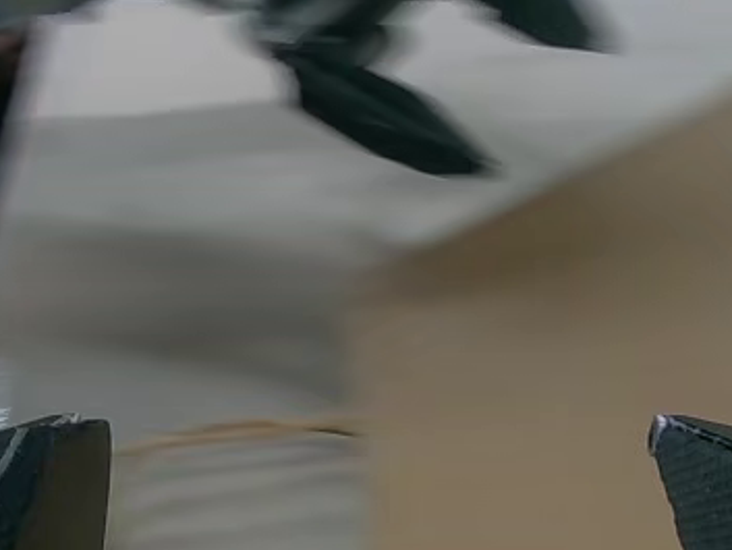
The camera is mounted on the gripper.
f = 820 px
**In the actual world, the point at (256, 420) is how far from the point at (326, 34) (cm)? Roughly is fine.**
14 cm.

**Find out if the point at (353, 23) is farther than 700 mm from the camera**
No.

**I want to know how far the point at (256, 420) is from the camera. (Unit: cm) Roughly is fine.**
27 cm.

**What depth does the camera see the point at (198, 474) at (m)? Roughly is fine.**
0.25 m.

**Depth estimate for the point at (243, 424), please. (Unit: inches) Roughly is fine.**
11 in.

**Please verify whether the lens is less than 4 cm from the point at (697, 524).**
No.

